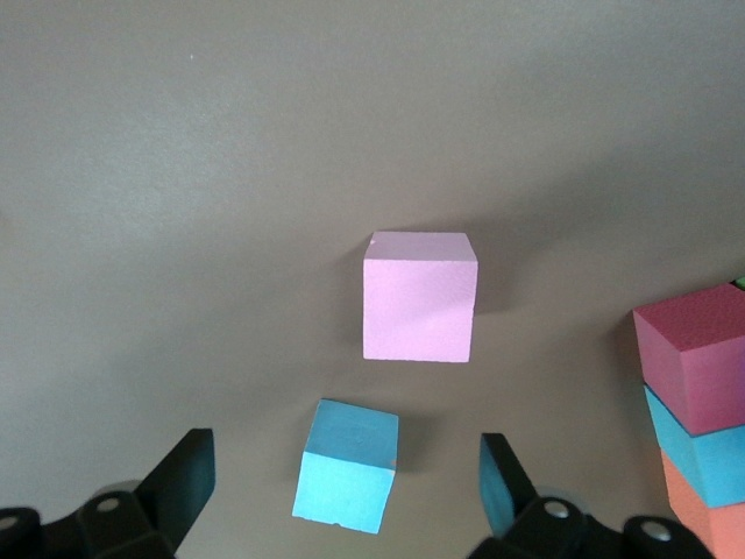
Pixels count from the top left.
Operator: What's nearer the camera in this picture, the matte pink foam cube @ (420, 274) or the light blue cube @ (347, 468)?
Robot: Comparing the matte pink foam cube @ (420, 274) with the light blue cube @ (347, 468), the nearer to the camera is the matte pink foam cube.
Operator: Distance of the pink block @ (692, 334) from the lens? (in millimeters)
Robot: Along the camera's viewing axis, the pink block @ (692, 334) is 258 millimeters out.
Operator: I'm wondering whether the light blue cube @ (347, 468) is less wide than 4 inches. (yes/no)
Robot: Yes
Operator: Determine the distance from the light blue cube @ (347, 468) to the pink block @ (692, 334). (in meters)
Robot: The 3D distance between the light blue cube @ (347, 468) and the pink block @ (692, 334) comes to 0.224 meters.
